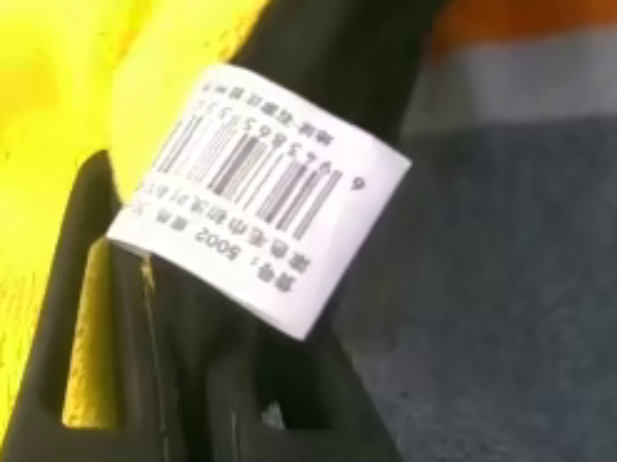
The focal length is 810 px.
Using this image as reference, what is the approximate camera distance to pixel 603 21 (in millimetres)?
162

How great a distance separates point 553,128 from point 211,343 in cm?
9.6

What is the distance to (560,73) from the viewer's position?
0.163 m

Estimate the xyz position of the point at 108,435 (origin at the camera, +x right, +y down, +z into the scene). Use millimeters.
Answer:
(-19, 20, 77)

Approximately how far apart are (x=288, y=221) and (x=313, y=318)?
0.034 ft

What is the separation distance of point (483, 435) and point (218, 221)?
0.095m

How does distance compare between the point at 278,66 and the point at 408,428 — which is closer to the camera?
the point at 278,66

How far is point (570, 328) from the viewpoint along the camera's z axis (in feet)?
0.503

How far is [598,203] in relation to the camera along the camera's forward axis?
153 millimetres

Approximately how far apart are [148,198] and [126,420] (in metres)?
0.024

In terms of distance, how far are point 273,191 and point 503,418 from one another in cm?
9.1

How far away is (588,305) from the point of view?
15.2 centimetres

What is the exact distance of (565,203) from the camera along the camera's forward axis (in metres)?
0.156

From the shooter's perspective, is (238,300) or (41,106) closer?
(238,300)

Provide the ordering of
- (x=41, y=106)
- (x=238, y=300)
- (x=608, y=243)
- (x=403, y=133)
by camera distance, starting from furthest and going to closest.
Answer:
(x=403, y=133) > (x=608, y=243) > (x=41, y=106) > (x=238, y=300)

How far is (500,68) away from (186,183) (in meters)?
0.099

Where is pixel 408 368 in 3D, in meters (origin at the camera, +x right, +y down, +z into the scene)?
(0.018, 0.027, 0.168)

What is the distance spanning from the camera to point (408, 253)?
16.8 centimetres

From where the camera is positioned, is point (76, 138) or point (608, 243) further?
point (608, 243)

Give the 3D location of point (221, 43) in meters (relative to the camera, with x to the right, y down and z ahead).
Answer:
(-0.011, -0.024, 0.104)

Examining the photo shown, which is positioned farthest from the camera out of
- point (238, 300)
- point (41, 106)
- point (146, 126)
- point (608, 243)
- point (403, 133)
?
point (403, 133)

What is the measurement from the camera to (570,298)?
0.501ft

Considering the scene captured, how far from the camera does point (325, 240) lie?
0.283ft
